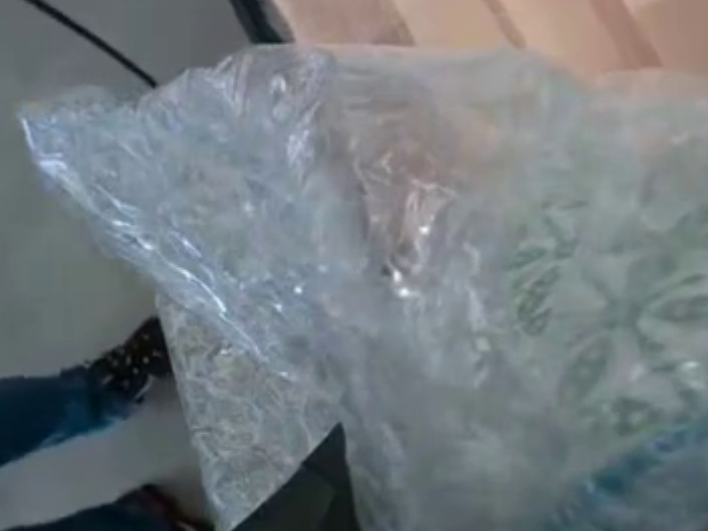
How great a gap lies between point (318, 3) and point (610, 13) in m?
0.144

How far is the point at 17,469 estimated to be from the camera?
1331 mm

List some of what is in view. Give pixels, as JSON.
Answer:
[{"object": "bubble wrap", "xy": [580, 320]}]

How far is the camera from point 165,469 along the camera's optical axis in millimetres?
1222

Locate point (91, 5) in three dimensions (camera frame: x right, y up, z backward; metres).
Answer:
(-0.544, 0.540, -1.402)

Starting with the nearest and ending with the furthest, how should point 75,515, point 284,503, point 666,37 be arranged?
1. point 284,503
2. point 666,37
3. point 75,515

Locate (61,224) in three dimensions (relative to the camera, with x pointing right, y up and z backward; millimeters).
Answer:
(-607, 84, -1382)

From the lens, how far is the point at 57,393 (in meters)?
1.067

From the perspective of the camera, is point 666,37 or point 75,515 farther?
point 75,515

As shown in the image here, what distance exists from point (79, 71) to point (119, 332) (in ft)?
1.817

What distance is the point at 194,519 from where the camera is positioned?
1188mm

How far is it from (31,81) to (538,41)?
139.9 centimetres

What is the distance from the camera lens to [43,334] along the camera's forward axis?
4.503ft

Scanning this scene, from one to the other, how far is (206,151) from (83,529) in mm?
1082

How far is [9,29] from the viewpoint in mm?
1468

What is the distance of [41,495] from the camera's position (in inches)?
51.46

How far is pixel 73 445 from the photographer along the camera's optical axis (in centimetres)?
129.2
